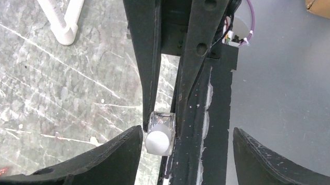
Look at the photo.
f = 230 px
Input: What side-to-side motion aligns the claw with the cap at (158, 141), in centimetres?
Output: left: 2.1
